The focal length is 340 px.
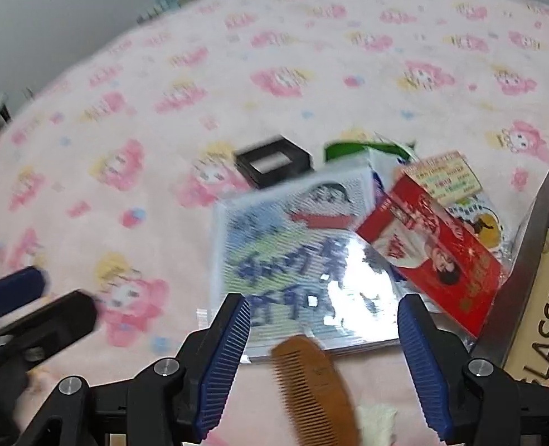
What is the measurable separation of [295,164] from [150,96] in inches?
13.29

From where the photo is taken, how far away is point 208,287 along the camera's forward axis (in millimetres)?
329

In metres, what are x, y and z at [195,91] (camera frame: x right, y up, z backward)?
(-0.137, 0.216, -0.533)

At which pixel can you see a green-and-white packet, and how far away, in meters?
(367, 154), 0.332 meters

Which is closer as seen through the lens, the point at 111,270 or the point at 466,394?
the point at 466,394

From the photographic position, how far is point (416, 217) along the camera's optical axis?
11.10 inches

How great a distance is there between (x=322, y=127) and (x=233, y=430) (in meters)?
0.37

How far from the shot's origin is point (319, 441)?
0.22 m

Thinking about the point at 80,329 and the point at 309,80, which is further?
the point at 309,80

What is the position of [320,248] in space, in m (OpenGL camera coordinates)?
(0.040, -0.023, -0.299)

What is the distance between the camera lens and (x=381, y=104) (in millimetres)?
456

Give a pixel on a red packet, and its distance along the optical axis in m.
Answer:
[433, 254], 0.270 m

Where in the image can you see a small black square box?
(275, 162)

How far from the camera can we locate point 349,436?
22.0cm

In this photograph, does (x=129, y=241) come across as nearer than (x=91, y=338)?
No

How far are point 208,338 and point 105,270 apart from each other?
1.007 ft

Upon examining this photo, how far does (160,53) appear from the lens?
67.4cm

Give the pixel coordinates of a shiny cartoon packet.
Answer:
(294, 254)

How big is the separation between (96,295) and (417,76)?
547 millimetres

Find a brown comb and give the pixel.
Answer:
(314, 405)

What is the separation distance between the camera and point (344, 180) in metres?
0.33

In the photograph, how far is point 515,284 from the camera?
21.0cm

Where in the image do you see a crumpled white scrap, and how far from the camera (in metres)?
(378, 435), 0.219 metres
